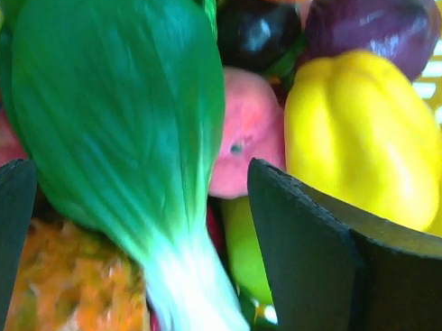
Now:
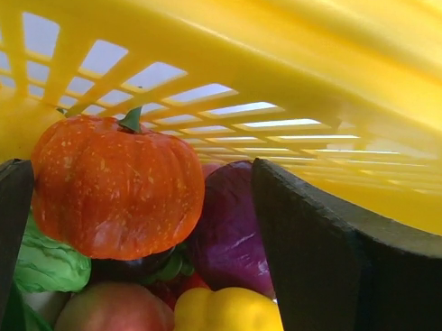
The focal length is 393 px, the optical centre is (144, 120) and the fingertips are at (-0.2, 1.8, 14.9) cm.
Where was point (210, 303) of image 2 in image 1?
[335, 70]
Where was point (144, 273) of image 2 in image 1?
[263, 64]
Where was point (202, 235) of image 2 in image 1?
[331, 14]
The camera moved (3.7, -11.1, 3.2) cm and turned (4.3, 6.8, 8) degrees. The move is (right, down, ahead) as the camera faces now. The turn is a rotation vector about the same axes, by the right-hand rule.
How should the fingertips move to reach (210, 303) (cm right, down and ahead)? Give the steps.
In image 1: (335, 70)
Lens distortion: small
With the camera's turn undone = (335, 70) rotated by (-4.3, -6.8, -8) degrees = (273, 80)
Shift in y = 80 - 303 = -223 px
Pixels from centre = 80 - 120 = -40 px
Depth = (focal length × move down - pixels from centre × move ahead) / shift = (393 × (-11.1) - (-40) × 3.2) / (-223) = (-4362.3 - (-128)) / (-223) = -4234.3 / (-223) = 19.0 cm
Right of the camera = (x - centre x) × depth / focal length = (210 - 144) × 19.0 / 393 = 3.2 cm
Down from the camera = (y - centre y) × depth / focal length = (303 - 120) × 19.0 / 393 = 8.8 cm
From the fingertips = (right, down, depth) - fingertips = (3.2, 8.8, 19.0) - (-0.2, 1.8, 14.9) = (3.4, 7.0, 4.1) cm
Is that point where the fingertips would close? no
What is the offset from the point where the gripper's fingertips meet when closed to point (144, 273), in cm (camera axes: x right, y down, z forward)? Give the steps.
In image 1: (263, 64)
Lens distortion: small
With the camera's turn undone = (263, 64) rotated by (-4.3, -6.8, -8) degrees = (206, 83)
Shift in y = 83 - 273 = -190 px
Pixels from centre = 83 - 120 = -37 px
Depth = (focal length × move down - pixels from centre × move ahead) / shift = (393 × (-11.1) - (-37) × 3.2) / (-190) = (-4362.3 - (-118.4)) / (-190) = -4243.9 / (-190) = 22.3 cm
Right of the camera = (x - centre x) × depth / focal length = (144 - 144) × 22.3 / 393 = 0.0 cm
Down from the camera = (y - centre y) × depth / focal length = (273 - 120) × 22.3 / 393 = 8.7 cm
From the fingertips = (right, down, depth) - fingertips = (0.0, 8.7, 22.3) - (-0.2, 1.8, 14.9) = (0.2, 6.9, 7.4) cm
Is that point where the fingertips would close? no
